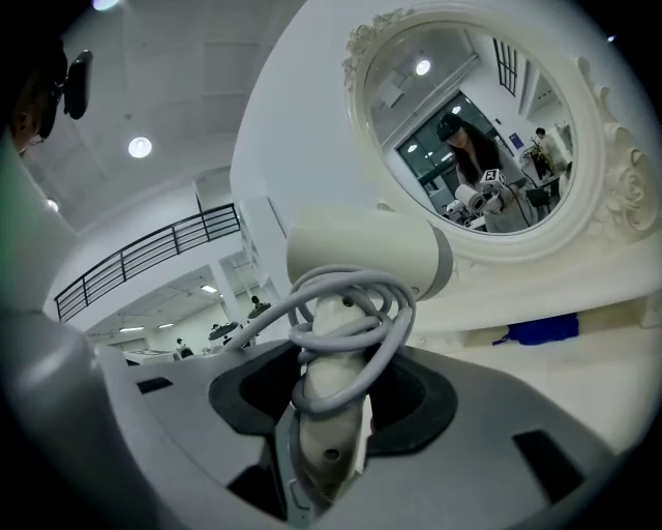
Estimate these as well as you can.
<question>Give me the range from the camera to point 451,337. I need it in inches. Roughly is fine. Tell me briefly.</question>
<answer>Measured from the camera, point 451,337 is 11 inches away.</answer>
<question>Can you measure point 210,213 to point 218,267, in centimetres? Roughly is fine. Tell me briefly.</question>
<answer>A straight line from point 210,213 to point 218,267 would be 147 centimetres long.</answer>
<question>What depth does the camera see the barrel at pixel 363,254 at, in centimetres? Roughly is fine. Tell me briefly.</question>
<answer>From the lens, the barrel at pixel 363,254 is about 10 centimetres away.</answer>
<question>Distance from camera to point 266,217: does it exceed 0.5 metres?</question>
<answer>Yes</answer>
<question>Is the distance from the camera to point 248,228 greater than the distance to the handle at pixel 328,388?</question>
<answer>Yes</answer>
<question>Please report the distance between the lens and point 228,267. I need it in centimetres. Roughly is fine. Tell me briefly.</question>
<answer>Point 228,267 has a depth from the camera of 338 centimetres.</answer>
